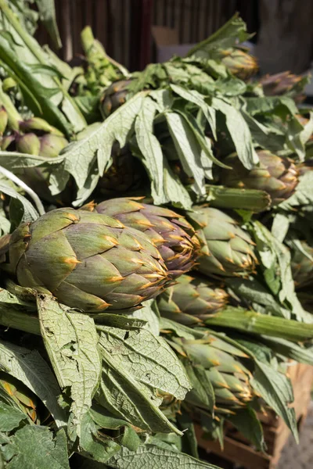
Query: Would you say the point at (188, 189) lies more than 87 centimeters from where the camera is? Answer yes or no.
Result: no
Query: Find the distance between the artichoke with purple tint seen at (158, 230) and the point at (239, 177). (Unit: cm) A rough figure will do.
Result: 15
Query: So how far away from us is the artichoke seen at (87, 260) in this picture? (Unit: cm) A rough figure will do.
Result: 53
